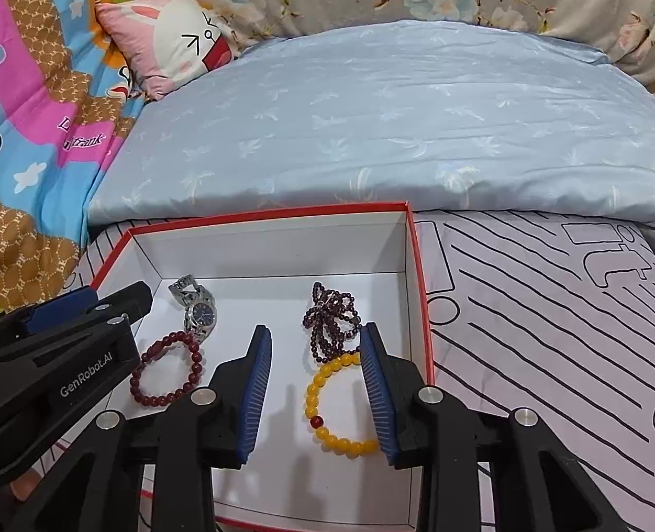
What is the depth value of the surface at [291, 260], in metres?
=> 0.245
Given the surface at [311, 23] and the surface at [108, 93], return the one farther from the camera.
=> surface at [311, 23]
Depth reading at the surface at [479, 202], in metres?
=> 0.260
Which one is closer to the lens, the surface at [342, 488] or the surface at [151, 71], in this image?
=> surface at [342, 488]
